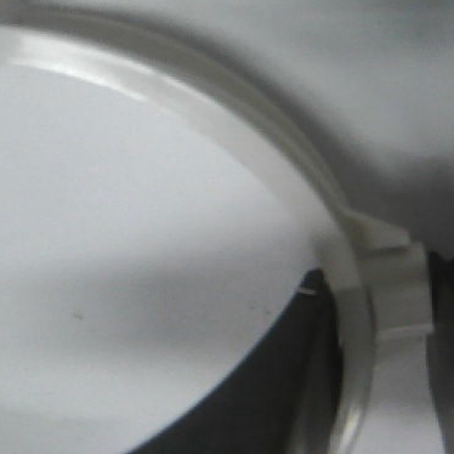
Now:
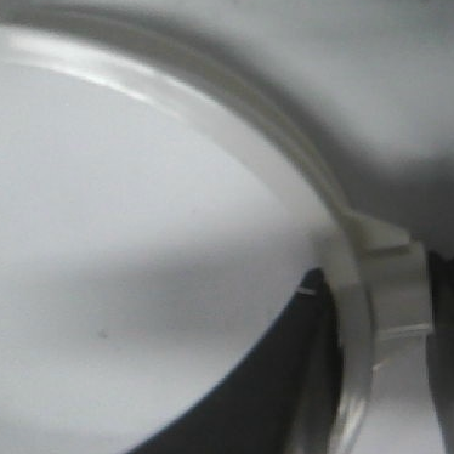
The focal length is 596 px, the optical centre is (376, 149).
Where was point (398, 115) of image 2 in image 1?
[393, 111]
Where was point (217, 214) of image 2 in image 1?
[207, 204]
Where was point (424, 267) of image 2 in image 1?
on the gripper
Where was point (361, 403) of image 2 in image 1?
moved
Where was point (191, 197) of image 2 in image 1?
[180, 186]
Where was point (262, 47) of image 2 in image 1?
[258, 37]
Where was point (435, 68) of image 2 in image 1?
[432, 65]
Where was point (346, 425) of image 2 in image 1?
moved
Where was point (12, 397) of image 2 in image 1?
out of view
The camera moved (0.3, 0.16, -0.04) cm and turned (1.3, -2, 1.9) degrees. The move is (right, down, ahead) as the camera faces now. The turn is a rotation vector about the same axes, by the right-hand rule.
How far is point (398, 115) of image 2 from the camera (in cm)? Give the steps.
Same point in image 1: (393, 111)
Lens distortion: small
Without the rotation = (393, 111) rotated by (-1.3, 2, -1.9) degrees = (413, 124)
Shift in x = 413 - 398 = 15 px
Pixels from centre = 413 - 376 = 37 px
Depth = (focal length * move right - pixels from centre * move ahead) / shift = (596 * 0.3 - 37 * (-0.04)) / 15 = (178.8 - (-1.48)) / 15 = 180.28 / 15 = 12.0 cm
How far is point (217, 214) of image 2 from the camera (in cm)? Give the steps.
Same point in image 1: (207, 204)
Lens distortion: small
Without the rotation = (207, 204) rotated by (-1.3, 2, -1.9) degrees = (231, 222)
Shift in x = 231 - 217 = 14 px
Pixels from centre = 231 - 376 = -145 px
Depth = (focal length * move right - pixels from centre * move ahead) / shift = (596 * 0.3 - (-145) * (-0.04)) / 14 = (178.8 - 5.8) / 14 = 173 / 14 = 12.4 cm
